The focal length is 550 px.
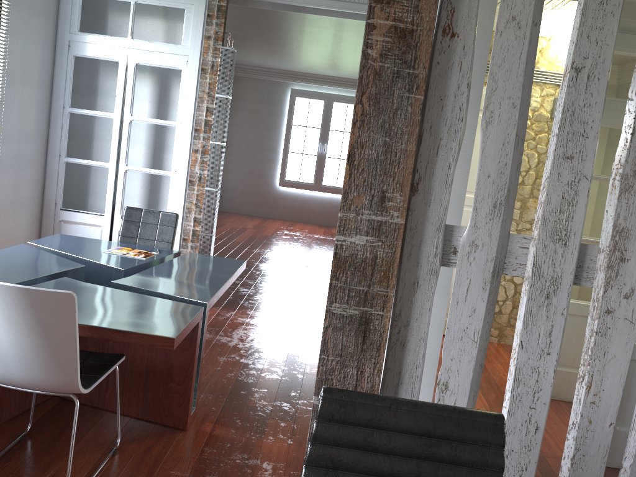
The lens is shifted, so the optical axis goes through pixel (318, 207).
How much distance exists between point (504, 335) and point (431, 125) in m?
4.12

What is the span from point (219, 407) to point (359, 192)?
2201 mm

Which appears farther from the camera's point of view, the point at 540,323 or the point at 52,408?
the point at 52,408

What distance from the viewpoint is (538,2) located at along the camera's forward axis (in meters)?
1.44

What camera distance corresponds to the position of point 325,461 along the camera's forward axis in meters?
1.22

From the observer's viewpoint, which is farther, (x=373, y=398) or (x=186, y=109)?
(x=186, y=109)

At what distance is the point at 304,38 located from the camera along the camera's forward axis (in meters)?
7.50

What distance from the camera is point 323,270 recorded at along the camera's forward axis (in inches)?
281

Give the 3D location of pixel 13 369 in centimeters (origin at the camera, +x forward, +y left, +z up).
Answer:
(213, 118, -63)

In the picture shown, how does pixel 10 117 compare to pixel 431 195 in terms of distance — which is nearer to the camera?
pixel 431 195

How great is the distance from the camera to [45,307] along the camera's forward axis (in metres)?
2.02

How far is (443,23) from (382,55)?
0.61 feet

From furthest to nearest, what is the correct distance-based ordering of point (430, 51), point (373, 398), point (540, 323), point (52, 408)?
1. point (52, 408)
2. point (540, 323)
3. point (430, 51)
4. point (373, 398)

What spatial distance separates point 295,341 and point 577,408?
10.0 ft

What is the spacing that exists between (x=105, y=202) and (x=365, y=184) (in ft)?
12.8

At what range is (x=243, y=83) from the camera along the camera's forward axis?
11.2 meters

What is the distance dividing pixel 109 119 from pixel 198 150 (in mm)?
1037

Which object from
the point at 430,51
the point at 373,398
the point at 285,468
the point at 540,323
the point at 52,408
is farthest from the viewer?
the point at 52,408

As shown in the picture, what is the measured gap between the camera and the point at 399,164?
146 cm

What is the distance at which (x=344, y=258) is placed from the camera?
149 cm

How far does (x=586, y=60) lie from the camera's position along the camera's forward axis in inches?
56.9

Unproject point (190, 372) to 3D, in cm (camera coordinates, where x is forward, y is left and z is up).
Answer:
(285, 66, -86)

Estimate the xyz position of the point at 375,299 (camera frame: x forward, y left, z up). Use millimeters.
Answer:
(1495, -156, -250)
